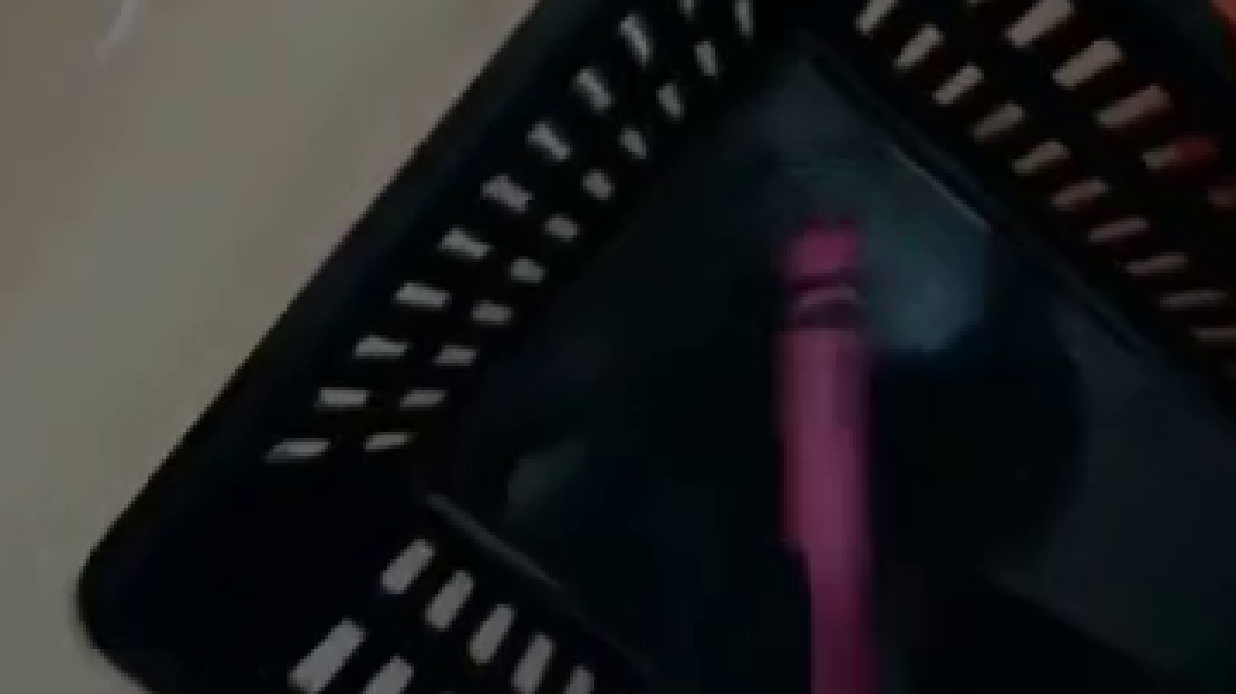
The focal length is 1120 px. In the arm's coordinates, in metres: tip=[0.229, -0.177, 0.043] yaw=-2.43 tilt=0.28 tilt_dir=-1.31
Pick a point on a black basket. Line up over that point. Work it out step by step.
Black basket: pixel (343, 512)
Spot straight below the gripper: (792, 498)
Offset right in the picture ≈ -0.057 m
Offset up in the picture ≈ 0.003 m
Picture right, in the arm's axes = (cos(yaw), sin(yaw)) = (cos(-2.43), sin(-2.43)) = (-0.757, -0.653)
Picture up, in the arm's axes = (-sin(yaw), cos(yaw)) = (0.653, -0.757)
Move = offset right × picture right + offset up × picture up = -0.057 × (-0.757, -0.653) + 0.003 × (0.653, -0.757) = (0.045, 0.035) m
Target = tip + move = (0.229, -0.177) + (0.045, 0.035) = (0.274, -0.142) m
Distance to move = √(0.045² + 0.035²) = 0.057 m
Already lined up (within 0.02 m)? 0.057 ≥ 0.02, so no
